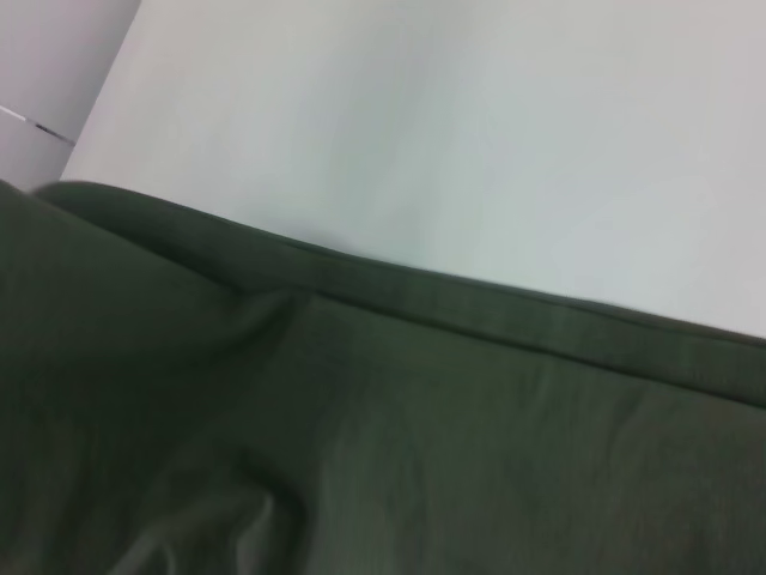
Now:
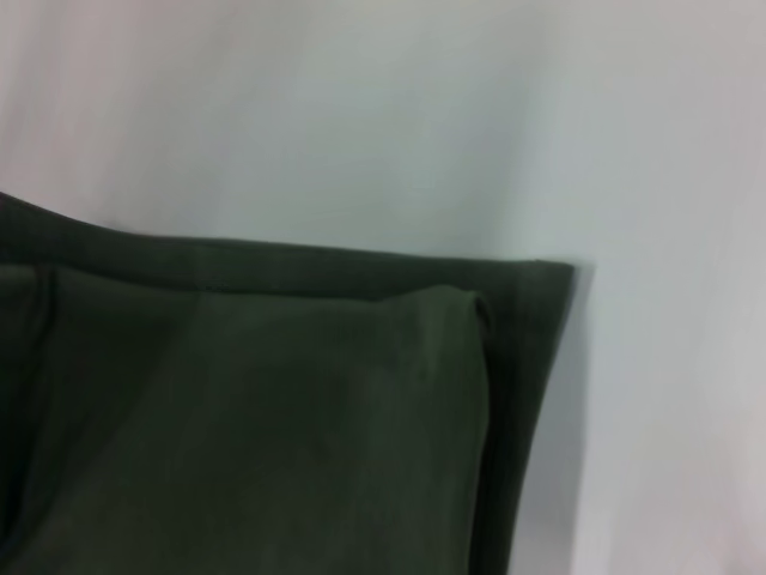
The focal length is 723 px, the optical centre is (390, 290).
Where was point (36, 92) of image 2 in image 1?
[311, 94]
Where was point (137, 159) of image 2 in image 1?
[425, 172]
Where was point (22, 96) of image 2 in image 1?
[295, 97]
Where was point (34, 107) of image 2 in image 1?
[308, 109]
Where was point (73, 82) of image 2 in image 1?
[354, 86]
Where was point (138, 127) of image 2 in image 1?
[428, 138]
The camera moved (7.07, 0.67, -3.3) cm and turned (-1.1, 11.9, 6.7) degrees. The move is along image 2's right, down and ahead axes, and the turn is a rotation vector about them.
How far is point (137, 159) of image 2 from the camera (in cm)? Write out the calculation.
Same point in image 1: (425, 172)
Lens distortion: small
Without the rotation = (425, 172) rotated by (1.1, -11.9, -6.7) degrees = (259, 162)
Parallax in x = 259 - 137 = 122 px
Pixels from centre = 259 - 390 = -131 px
Depth = (focal length · move right - pixels from centre · move ahead) / parallax = (723 · 7.07 - (-131) · (-3.3)) / 122 = (5111.61 - 432.3) / 122 = 4679.31 / 122 = 38.4 cm
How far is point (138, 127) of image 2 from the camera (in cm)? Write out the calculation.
Same point in image 1: (428, 138)
Lens distortion: small
Without the rotation = (428, 138) rotated by (1.1, -11.9, -6.7) degrees = (258, 127)
Parallax in x = 258 - 138 = 120 px
Pixels from centre = 258 - 390 = -132 px
Depth = (focal length · move right - pixels from centre · move ahead) / parallax = (723 · 7.07 - (-132) · (-3.3)) / 120 = (5111.61 - 435.6) / 120 = 4676.01 / 120 = 39.0 cm
